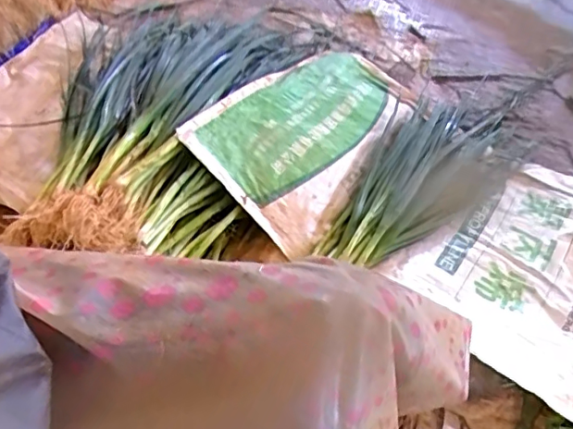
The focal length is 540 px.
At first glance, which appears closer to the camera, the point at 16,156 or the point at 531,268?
the point at 531,268

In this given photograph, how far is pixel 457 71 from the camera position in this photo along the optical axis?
132.4cm

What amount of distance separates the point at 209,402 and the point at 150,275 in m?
0.109

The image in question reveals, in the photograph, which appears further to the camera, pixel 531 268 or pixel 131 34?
pixel 131 34

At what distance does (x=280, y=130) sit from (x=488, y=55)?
2.143ft

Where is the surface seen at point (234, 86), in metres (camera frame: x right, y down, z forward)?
(-0.103, -0.253, 1.072)

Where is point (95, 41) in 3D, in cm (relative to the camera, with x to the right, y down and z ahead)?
(-45.4, -41.3, 129.0)

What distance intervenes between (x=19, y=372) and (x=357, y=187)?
27.36 inches

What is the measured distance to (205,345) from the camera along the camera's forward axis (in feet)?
1.120

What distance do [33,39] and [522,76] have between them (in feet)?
3.735

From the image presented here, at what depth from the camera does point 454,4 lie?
168.1 centimetres

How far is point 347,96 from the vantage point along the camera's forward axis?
105.0cm

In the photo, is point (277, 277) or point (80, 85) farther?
point (80, 85)

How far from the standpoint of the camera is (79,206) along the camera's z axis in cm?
70.7

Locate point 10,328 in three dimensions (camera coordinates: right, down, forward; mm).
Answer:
(-165, 68, 324)

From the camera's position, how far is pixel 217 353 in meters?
0.340

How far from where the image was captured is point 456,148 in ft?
3.572

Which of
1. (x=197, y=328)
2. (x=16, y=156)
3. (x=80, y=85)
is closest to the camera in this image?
(x=197, y=328)

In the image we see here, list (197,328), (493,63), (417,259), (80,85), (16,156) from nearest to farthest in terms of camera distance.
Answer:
(197,328), (417,259), (16,156), (80,85), (493,63)

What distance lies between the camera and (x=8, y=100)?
1.109 metres

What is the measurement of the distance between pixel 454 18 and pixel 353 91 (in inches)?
19.98

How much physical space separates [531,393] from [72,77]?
1.063 meters

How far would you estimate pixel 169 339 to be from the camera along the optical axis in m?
0.344
